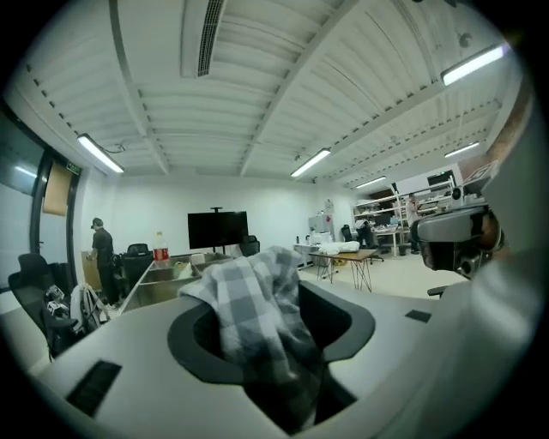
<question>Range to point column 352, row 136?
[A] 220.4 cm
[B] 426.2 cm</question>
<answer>A</answer>
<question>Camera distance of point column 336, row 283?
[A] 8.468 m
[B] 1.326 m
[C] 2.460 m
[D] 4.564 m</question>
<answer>C</answer>
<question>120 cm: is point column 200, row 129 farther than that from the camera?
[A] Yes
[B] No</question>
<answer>A</answer>
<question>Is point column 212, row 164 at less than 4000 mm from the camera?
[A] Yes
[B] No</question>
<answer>A</answer>
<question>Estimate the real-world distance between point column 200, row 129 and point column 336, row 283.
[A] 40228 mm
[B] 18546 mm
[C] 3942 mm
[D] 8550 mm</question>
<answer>C</answer>
